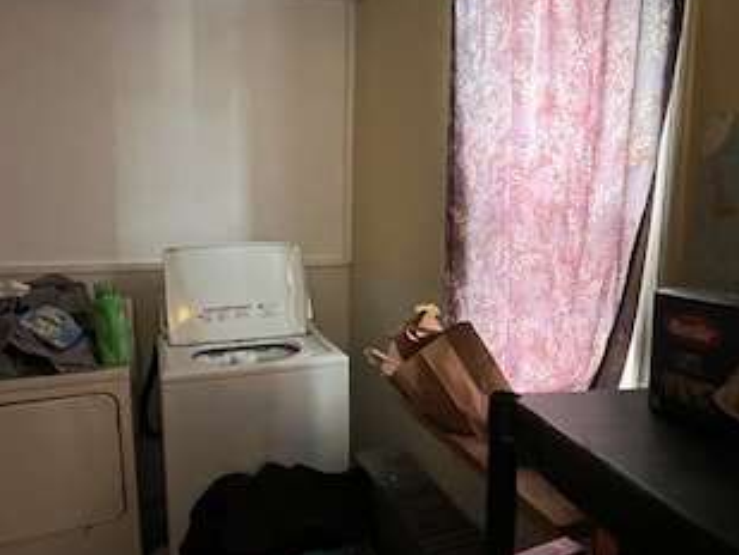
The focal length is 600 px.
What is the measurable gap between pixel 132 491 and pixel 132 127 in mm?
1501

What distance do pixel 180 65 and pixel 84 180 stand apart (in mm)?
644

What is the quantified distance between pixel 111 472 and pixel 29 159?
4.43 feet

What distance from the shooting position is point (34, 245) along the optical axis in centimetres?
257

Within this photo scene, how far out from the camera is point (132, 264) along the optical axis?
271 centimetres

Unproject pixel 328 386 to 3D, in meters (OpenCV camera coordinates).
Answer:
(-0.14, 0.39, 2.18)

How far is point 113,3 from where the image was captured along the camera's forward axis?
2.55m

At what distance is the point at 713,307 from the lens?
67 cm

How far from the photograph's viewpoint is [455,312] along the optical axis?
185 centimetres

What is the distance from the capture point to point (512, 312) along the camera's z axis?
1.51 meters

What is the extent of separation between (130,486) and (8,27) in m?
1.85

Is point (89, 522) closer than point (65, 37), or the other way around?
point (89, 522)

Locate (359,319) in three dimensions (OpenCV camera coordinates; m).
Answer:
(-0.04, 0.20, 2.87)

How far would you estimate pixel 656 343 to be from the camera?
2.39 ft

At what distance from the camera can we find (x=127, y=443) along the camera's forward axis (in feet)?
6.70

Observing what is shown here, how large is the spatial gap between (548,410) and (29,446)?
1775mm

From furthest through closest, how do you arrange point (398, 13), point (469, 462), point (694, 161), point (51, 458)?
point (398, 13) > point (51, 458) > point (469, 462) > point (694, 161)

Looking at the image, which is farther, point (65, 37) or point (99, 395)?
point (65, 37)

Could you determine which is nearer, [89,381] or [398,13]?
[89,381]

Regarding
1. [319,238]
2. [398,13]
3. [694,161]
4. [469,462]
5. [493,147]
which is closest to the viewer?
[694,161]

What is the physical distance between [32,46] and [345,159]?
1.37m

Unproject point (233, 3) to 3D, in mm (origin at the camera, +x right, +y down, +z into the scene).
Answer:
(-598, -1219, 2701)

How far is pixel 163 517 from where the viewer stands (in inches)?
103
